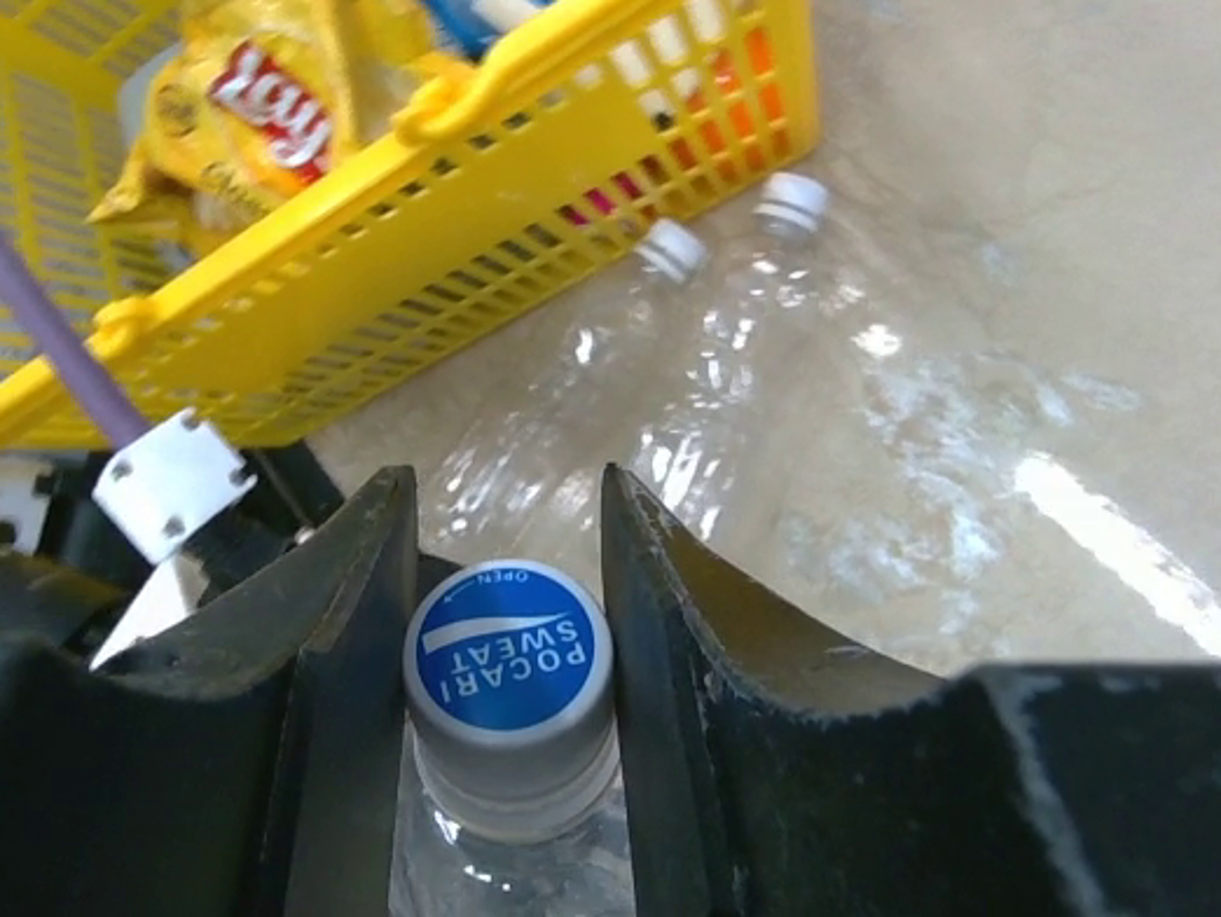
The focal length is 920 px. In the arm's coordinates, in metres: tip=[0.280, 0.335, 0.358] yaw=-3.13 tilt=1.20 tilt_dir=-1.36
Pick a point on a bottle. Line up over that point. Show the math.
Bottle: pixel (508, 801)
Where the gripper would land: (838, 578)
Offset right in the picture ~ 0.006 m (measured in the arm's xy plane; from this camera angle, the point appears left of the landing spot)
Offset up in the picture ~ -0.046 m
Picture right, in the arm's axes = (cos(yaw), sin(yaw)) = (cos(-3.13), sin(-3.13)) = (-1.000, -0.012)
Picture up, in the arm's axes = (-sin(yaw), cos(yaw)) = (0.012, -1.000)
Move = offset right * picture right + offset up * picture up = 0.006 * (-1.000, -0.012) + (-0.046) * (0.012, -1.000) = (-0.007, 0.046) m
New position = tip + move = (0.280, 0.335) + (-0.007, 0.046) = (0.273, 0.381) m
Length of the move = sqrt((-0.007)**2 + 0.046**2) = 0.047 m
Lined up before the move (within 0.02 m)? 0.047 >= 0.02, so no
